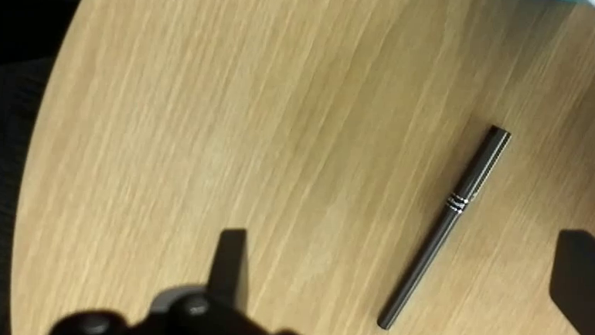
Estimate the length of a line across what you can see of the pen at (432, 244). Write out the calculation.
Physical size: about 13.4 cm
Edge pixels: (382, 328), (503, 128)
Apparent size = sqrt((503 - 382)^2 + (328 - 128)^2) = 234 px
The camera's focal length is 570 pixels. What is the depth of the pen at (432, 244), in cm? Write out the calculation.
Distance = focal length * physical size / apparent size = 570 * 13.4 / 234 = 32.6 cm
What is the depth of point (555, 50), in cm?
29.8
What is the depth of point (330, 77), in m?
0.306
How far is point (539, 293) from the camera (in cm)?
33.6
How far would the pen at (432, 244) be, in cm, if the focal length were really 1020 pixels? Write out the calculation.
Distance = focal length * physical size / apparent size = 1020 * 13.4 / 234 = 58.4 cm
